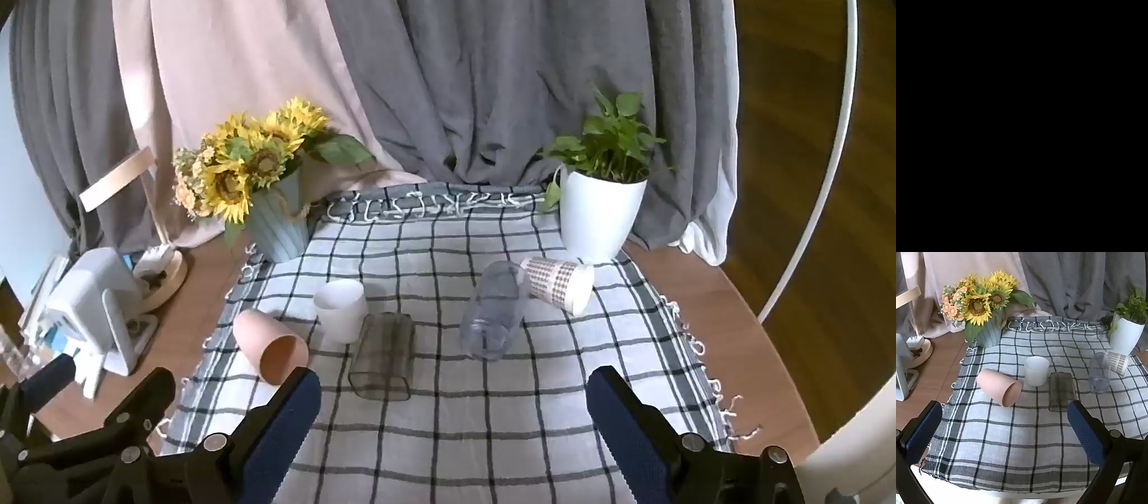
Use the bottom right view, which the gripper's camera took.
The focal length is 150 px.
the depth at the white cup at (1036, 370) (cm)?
Somewhere near 38.1 centimeters.
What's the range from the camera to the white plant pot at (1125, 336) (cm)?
Around 43.2 centimeters.
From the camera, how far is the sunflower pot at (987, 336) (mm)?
556 millimeters.
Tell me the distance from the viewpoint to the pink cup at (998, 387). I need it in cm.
I'd estimate 35.5 centimeters.
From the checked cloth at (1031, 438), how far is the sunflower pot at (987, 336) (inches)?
The distance is about 14.9 inches.
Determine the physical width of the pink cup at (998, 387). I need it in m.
0.069 meters or so.
